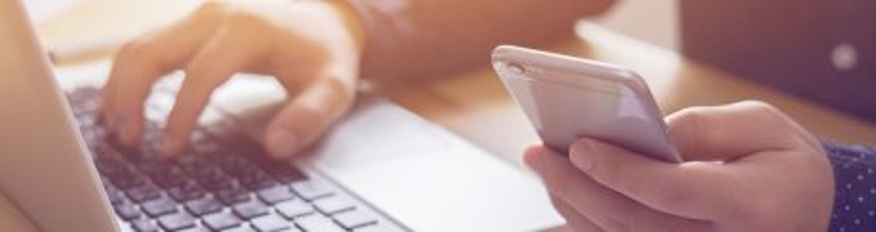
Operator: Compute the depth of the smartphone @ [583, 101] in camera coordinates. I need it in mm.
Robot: 1087 mm.
